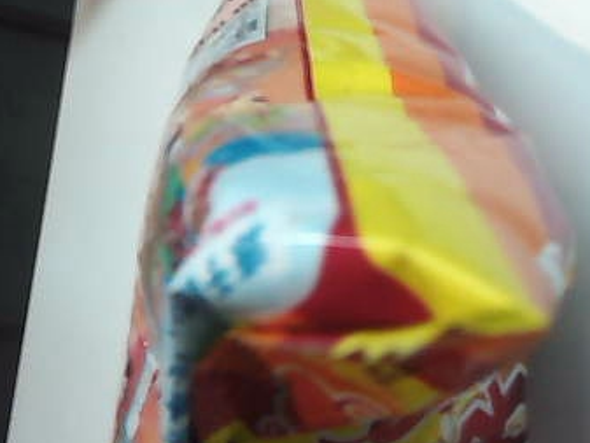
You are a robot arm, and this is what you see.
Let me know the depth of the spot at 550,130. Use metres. 0.17 m.
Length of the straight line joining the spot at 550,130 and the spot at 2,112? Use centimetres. 290 cm.
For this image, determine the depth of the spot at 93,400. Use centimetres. 48 cm.
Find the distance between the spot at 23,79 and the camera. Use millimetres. 2873 mm.
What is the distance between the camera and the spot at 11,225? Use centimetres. 280 cm.
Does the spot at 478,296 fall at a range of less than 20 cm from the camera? Yes.
